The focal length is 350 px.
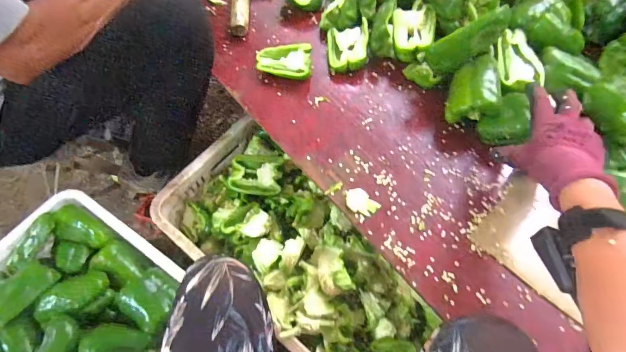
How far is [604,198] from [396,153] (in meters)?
0.260

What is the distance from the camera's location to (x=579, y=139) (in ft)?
1.272

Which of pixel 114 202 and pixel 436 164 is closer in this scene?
pixel 436 164

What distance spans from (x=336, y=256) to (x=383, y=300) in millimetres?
105

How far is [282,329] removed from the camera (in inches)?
19.96

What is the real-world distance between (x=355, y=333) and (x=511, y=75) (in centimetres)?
45.6

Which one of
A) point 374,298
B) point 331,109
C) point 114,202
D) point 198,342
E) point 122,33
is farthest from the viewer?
point 114,202

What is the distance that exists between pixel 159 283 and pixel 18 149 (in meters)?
0.354

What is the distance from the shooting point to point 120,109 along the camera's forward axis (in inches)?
27.81

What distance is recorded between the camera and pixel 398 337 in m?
0.523

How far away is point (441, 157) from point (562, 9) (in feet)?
0.996

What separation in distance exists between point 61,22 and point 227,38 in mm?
267

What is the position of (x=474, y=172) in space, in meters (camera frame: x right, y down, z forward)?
(0.237, -0.005, 0.519)

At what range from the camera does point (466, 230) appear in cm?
48.2

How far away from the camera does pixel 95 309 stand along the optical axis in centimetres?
50.9

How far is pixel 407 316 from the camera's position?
53.9 centimetres

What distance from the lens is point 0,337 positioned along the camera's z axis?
1.560ft

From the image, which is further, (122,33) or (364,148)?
(122,33)

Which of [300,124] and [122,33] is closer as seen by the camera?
[300,124]

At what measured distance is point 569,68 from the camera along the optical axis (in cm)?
53.0

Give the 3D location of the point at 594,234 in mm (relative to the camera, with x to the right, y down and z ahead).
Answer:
(248, 52, 312)

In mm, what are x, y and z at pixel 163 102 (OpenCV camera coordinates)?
(-317, -155, 741)

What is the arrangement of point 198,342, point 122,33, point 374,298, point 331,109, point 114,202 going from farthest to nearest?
1. point 114,202
2. point 122,33
3. point 331,109
4. point 374,298
5. point 198,342
